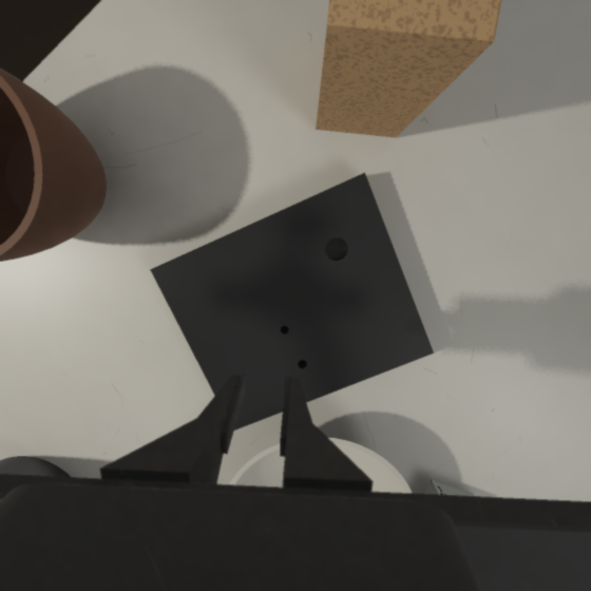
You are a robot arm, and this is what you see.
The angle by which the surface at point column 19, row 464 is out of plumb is 8 deg.
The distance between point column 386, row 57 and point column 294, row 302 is 10.7 centimeters.
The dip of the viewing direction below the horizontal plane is 79 deg.
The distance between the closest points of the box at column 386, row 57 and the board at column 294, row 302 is 1.9 centimeters.
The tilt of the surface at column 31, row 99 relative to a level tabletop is 88 deg.
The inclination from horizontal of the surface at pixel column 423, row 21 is 0 deg.
